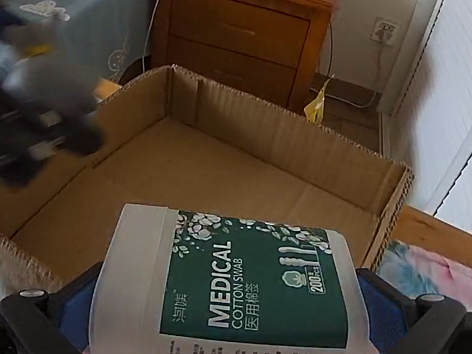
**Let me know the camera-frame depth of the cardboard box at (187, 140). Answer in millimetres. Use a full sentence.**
The cardboard box at (187, 140) is at a depth of 437 millimetres.

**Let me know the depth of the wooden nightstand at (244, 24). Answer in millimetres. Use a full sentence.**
The wooden nightstand at (244, 24) is at a depth of 1134 millimetres.

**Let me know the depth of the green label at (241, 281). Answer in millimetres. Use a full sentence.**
The green label at (241, 281) is at a depth of 119 millimetres.

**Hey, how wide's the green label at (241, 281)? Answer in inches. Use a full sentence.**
The span of the green label at (241, 281) from edge to edge is 1.9 inches.

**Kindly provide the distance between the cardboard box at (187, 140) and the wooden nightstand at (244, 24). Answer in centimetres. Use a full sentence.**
The distance from the cardboard box at (187, 140) to the wooden nightstand at (244, 24) is 78.3 centimetres.

